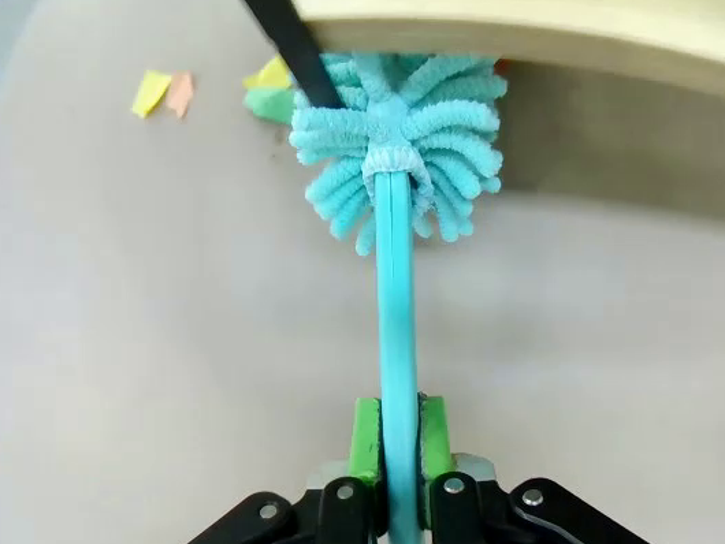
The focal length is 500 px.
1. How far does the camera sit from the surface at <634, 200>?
roughly 23.7 cm
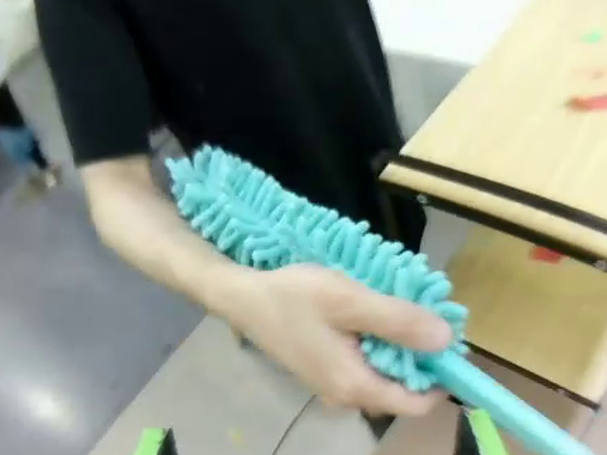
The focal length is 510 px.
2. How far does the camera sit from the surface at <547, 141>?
roughly 33.7 cm
